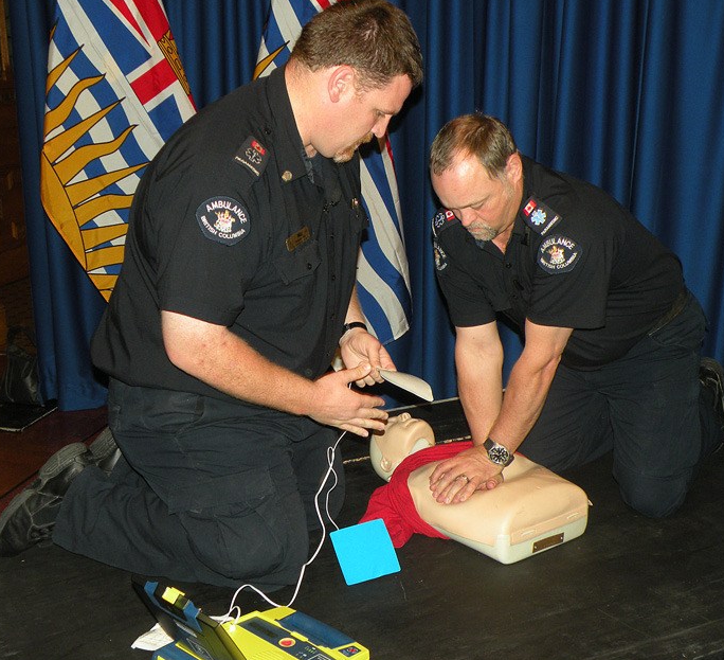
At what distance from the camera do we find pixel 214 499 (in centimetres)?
197

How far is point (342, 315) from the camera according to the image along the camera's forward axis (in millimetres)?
2121

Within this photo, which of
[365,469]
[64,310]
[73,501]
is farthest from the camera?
[64,310]

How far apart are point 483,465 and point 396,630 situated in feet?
1.60

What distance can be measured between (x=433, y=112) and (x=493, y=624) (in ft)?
5.48

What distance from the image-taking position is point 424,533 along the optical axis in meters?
2.17

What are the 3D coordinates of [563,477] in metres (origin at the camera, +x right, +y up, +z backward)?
(0.53, -0.39, -2.46)

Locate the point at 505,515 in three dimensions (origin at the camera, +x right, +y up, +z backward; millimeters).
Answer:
(312, -402, -2033)

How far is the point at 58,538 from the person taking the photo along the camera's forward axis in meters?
2.10

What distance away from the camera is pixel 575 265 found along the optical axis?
201cm

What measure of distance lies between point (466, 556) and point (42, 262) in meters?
1.91

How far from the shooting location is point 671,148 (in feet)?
9.20

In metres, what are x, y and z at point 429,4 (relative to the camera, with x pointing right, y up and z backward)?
(0.20, 0.99, -2.84)

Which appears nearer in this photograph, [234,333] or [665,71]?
[234,333]

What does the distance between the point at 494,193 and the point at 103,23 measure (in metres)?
1.50

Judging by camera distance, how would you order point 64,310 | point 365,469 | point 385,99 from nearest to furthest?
1. point 385,99
2. point 365,469
3. point 64,310

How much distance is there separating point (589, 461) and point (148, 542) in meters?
1.20

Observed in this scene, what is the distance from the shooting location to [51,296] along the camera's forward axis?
324 cm

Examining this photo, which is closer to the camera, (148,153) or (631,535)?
(631,535)

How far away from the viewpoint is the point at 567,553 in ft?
6.85

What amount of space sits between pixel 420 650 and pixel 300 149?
100cm

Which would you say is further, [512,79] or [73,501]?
[512,79]

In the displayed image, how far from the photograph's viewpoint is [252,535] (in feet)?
6.44
